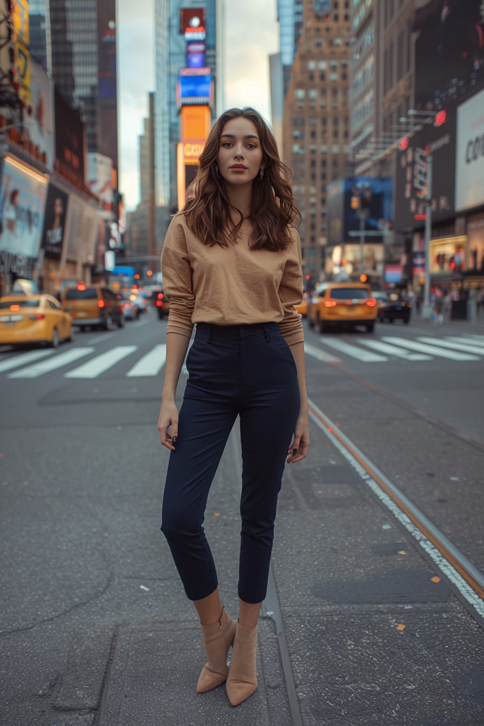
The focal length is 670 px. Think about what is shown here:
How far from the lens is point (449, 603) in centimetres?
309

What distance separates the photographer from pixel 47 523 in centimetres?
433

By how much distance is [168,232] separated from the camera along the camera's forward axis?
2439 mm

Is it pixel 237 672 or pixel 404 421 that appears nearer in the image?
pixel 237 672

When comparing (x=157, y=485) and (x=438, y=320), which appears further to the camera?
(x=438, y=320)

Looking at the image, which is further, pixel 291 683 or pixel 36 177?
pixel 36 177

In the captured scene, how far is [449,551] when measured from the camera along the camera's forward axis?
3680 mm

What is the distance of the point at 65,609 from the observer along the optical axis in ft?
10.2

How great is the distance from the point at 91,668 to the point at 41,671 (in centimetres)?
19

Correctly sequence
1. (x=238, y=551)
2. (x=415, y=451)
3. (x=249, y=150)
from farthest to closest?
(x=415, y=451), (x=238, y=551), (x=249, y=150)

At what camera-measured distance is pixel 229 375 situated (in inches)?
91.6

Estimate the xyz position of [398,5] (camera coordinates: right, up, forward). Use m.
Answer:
(18.22, 41.49, 78.06)

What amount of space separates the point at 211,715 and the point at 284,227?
67.7 inches

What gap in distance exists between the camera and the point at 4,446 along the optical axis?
6.60 m

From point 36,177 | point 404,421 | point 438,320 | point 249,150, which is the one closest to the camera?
point 249,150

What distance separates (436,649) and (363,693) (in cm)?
46

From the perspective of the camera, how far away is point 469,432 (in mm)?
6828

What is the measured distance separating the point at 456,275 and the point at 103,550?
4774 centimetres

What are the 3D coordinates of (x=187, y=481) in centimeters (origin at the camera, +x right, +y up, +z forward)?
(-18, -40, 227)

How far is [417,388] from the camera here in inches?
393

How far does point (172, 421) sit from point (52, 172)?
56321 millimetres

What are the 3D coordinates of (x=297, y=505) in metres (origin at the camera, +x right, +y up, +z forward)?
(0.38, -0.98, 4.59)

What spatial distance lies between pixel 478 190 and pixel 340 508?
141ft
